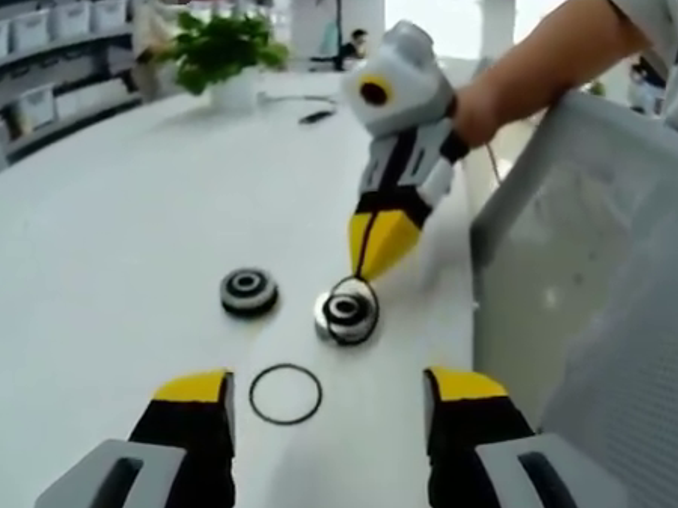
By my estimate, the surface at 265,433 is 160 mm from the camera.
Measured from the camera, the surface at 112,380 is 169 mm away.
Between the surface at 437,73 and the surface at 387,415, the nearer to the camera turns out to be the surface at 387,415.
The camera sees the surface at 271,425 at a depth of 164 mm.
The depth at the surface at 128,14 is 1511 mm.
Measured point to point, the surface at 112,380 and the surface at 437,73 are 329 mm apart.
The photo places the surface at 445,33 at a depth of 3806 mm.
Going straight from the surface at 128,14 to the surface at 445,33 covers 4255 mm.
